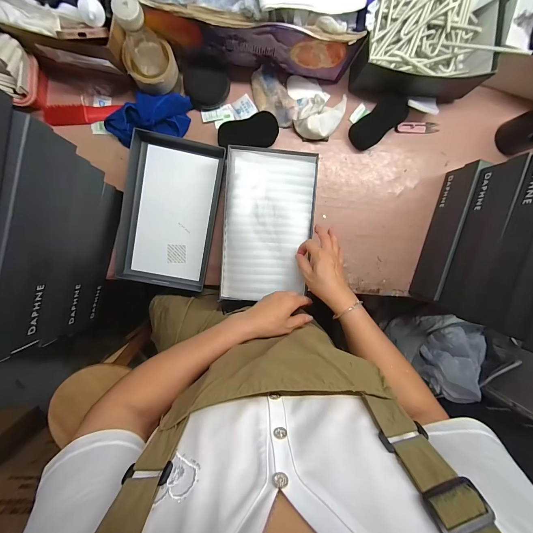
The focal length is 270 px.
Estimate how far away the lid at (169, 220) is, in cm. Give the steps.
Edges: (180, 138), (155, 284)
Real size ≈ 32.1 cm
Size in the image = √((180 - 155)² + (284 - 138)²) = 148 px
Depth = focal length · real size / size in the image = 270 · 32.1 / 148 = 58.6 cm
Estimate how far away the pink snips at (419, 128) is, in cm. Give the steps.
Edges: (394, 129), (439, 129)
Real size ≈ 10.2 cm
Size in the image = 439 - 394 = 45 px
Depth = focal length · real size / size in the image = 270 · 10.2 / 45 = 61.2 cm
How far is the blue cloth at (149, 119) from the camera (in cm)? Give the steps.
Edges: (103, 124), (192, 108)
Real size ≈ 18.2 cm
Size in the image = √((192 - 103)² + (124 - 108)²) = 90 px
Depth = focal length · real size / size in the image = 270 · 18.2 / 90 = 54.6 cm
